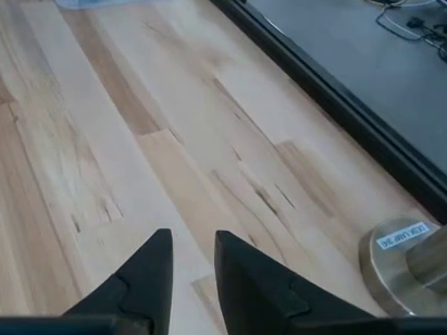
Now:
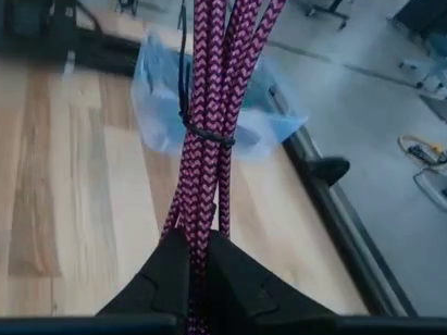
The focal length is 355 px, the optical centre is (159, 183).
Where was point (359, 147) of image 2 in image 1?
[315, 10]
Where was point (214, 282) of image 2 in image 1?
on the gripper
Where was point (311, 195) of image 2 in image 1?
[223, 7]
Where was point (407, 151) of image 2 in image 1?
out of view
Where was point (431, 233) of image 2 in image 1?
[404, 66]
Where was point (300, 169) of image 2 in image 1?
out of view
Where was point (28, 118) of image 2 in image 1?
out of view
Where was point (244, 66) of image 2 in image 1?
out of view
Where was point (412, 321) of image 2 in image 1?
on the gripper
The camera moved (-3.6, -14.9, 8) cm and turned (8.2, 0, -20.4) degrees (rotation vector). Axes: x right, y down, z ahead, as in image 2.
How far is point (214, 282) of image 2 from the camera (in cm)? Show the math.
Same point in image 1: it moves with the camera, so can't triangulate
Depth by eye ~ 8.1 cm
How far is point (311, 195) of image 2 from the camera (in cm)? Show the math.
Same point in image 1: (223, 7)
Lens distortion: small
With the camera's turn undone = (223, 7) rotated by (-8.2, 0, 20.4) degrees = (265, 96)
Disparity in y = 96 - 195 = -99 px
Pixels from centre = 96 - 183 = -87 px
Depth = (focal length * move down - pixels from centre * move ahead) / disparity = (355 * (-14.9) - (-87) * 8) / (-99) = (-5289.5 - (-696)) / (-99) = -4593.5 / (-99) = 46.4 cm
